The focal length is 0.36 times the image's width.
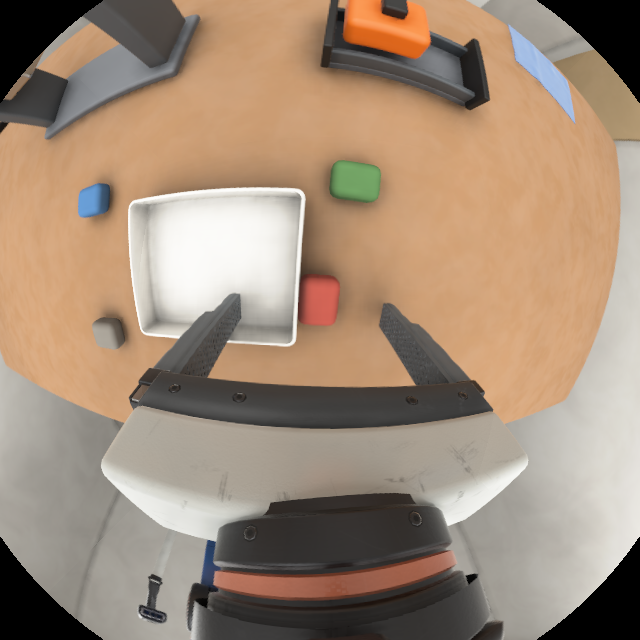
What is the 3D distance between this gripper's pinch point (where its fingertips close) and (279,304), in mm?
34

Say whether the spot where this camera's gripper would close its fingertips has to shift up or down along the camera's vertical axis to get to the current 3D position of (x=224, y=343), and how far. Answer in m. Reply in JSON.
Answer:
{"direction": "down", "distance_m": 0.026}

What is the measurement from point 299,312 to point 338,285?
0.041 m

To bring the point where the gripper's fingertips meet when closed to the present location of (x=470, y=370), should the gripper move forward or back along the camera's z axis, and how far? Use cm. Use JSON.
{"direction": "forward", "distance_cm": 6.9}

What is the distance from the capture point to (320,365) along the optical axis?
252 mm

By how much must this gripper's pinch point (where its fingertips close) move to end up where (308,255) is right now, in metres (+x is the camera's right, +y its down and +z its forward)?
(-0.003, -0.050, -0.002)

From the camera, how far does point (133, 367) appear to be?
24.0 cm

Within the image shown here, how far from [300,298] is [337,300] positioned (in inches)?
1.25

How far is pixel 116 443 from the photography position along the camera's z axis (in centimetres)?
4.0

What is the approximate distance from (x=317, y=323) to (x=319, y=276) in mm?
41

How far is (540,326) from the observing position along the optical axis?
263 mm

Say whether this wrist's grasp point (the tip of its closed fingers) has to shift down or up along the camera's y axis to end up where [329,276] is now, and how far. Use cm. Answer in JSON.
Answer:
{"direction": "up", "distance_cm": 2.9}

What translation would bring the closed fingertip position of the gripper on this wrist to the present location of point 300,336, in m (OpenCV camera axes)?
(-0.013, 0.026, 0.029)

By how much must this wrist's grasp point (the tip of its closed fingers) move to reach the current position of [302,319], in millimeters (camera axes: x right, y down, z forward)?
(-8, 8, -6)

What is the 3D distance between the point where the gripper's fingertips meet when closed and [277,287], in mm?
39

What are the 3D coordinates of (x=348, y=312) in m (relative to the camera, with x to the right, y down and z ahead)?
(0.028, -0.007, 0.230)

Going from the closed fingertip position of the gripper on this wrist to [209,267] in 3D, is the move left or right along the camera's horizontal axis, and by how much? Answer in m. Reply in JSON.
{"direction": "left", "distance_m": 0.097}

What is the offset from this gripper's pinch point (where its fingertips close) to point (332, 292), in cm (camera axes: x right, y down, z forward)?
(1.8, -1.4, -1.4)

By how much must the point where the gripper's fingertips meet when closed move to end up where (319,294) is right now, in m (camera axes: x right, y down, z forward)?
(0.007, -0.012, -0.015)

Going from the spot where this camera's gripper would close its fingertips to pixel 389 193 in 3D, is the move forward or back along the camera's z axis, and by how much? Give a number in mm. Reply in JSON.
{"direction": "back", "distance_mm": 21}
